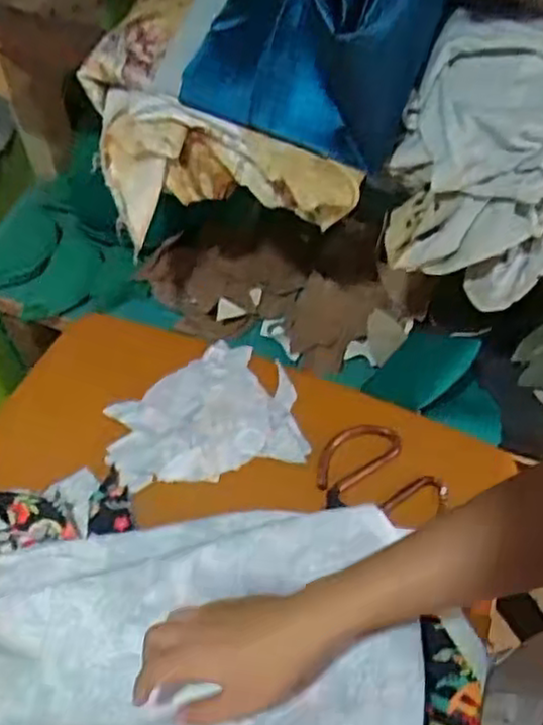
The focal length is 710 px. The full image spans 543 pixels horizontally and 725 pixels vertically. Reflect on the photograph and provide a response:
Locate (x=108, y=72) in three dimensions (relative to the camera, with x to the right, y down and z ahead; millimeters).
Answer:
(-131, -231, 634)

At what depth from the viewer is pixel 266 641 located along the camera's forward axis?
1.352 ft

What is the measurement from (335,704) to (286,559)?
4.66 inches

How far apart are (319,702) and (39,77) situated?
701mm

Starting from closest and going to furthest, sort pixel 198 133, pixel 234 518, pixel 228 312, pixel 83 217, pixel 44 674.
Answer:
1. pixel 44 674
2. pixel 234 518
3. pixel 198 133
4. pixel 228 312
5. pixel 83 217

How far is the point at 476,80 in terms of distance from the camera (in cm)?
57.9

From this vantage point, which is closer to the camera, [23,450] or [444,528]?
[444,528]

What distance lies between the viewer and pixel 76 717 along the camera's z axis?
49.6 cm

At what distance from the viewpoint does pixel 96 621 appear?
51.9 centimetres

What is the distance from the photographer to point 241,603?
451mm

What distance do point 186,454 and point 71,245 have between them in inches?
15.55

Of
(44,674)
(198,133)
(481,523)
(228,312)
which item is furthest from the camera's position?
(228,312)

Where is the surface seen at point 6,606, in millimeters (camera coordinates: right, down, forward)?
(-205, 190, 537)

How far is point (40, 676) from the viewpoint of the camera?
1.669 ft

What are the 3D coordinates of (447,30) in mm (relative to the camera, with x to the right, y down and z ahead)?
(137, -248, 581)

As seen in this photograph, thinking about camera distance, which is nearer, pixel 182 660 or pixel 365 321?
pixel 182 660

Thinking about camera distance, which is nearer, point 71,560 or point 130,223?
point 71,560

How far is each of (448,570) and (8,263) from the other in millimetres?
693

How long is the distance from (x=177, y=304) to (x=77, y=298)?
12.3 cm

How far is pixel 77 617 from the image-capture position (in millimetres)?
524

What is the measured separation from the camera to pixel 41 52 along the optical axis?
78.7 centimetres

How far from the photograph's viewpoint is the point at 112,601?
52.8 cm

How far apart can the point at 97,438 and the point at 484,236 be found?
53.8cm
